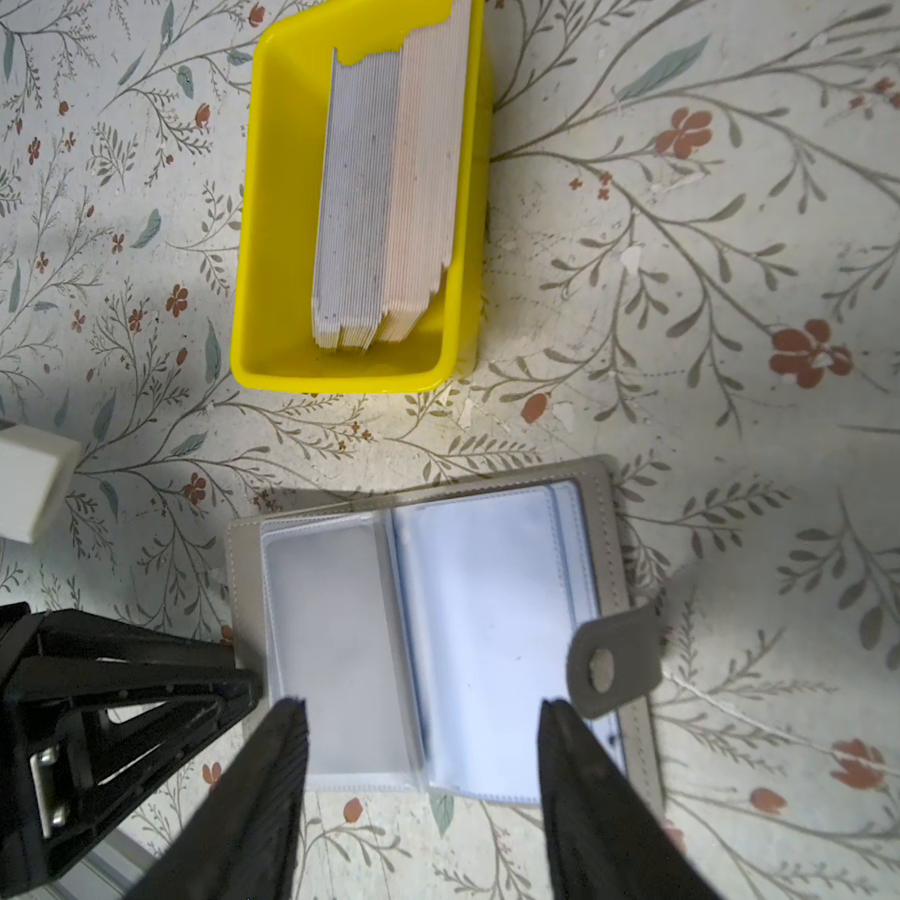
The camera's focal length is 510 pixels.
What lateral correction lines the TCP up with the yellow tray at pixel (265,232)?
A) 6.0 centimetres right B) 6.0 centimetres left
B)
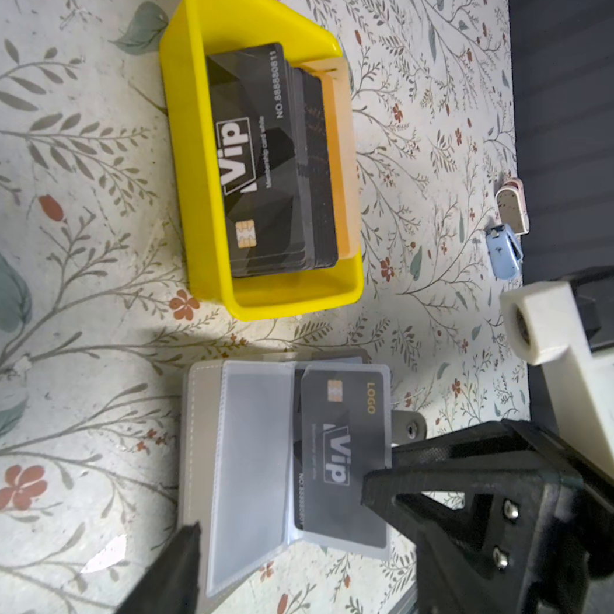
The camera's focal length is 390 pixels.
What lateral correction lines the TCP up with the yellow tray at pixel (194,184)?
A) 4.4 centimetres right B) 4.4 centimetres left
B)
